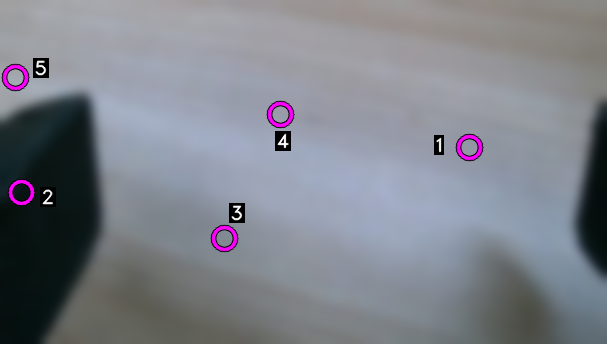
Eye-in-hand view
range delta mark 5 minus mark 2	5.5 cm
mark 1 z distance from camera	12.4 cm
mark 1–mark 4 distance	3.9 cm
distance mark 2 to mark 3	4.8 cm
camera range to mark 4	12.5 cm
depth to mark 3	11.4 cm
